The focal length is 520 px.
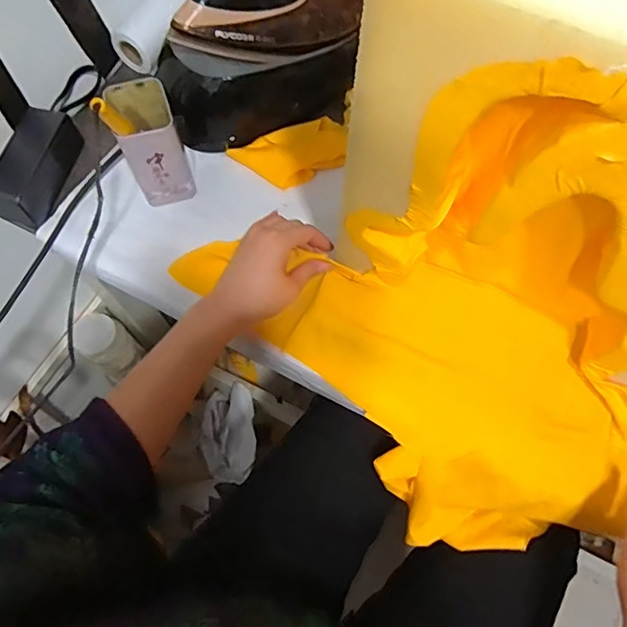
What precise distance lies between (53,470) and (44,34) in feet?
1.60

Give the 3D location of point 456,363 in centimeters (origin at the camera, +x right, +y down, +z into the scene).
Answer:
(14.0, 4.9, 50.5)

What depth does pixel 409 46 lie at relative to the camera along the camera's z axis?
0.932 ft

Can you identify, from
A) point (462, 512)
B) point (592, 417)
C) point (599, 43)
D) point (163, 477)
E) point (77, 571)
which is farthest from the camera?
point (163, 477)

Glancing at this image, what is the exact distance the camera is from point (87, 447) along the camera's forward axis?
1.388 ft

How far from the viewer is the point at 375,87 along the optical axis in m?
0.32

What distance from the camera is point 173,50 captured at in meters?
0.57

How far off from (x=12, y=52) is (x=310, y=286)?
16.58 inches

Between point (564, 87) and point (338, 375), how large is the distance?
0.33m

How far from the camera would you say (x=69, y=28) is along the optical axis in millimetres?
624

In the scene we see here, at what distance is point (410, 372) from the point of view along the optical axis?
0.51m

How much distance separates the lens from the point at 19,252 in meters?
0.68

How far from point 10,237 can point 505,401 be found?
627 mm

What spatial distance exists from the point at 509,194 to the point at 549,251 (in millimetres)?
110

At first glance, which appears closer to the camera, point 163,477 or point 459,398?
point 459,398

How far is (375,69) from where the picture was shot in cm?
30.7

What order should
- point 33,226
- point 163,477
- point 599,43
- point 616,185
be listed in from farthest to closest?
point 163,477, point 33,226, point 616,185, point 599,43

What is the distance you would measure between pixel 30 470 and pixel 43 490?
23mm

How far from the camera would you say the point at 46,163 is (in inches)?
23.25

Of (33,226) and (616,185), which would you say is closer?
(616,185)

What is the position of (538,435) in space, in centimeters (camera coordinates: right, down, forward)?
(21.0, 11.4, 48.1)

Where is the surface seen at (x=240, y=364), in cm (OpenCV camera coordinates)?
(-17.7, 12.2, 124.3)

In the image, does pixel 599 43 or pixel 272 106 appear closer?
pixel 599 43
